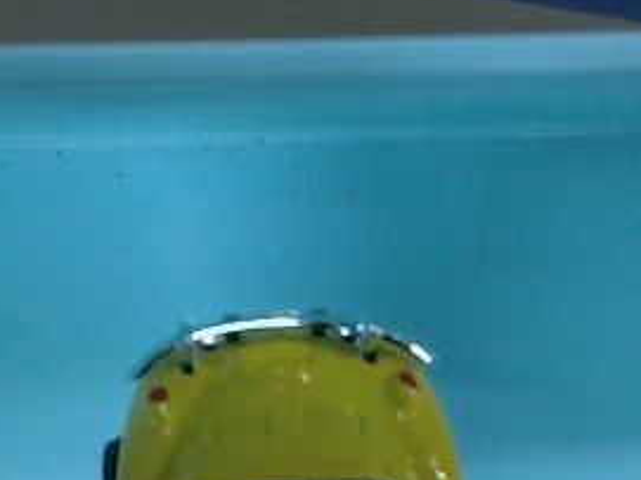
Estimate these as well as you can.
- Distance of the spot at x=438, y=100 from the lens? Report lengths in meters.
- About 0.223m.
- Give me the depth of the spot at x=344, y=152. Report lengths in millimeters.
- Estimated at 222mm.
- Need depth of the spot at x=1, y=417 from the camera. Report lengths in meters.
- 0.214m.
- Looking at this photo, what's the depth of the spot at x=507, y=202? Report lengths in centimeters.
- Estimated at 22.7cm.
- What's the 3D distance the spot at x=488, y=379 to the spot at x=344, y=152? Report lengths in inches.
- They're about 2.2in apart.
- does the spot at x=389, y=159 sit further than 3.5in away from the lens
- yes
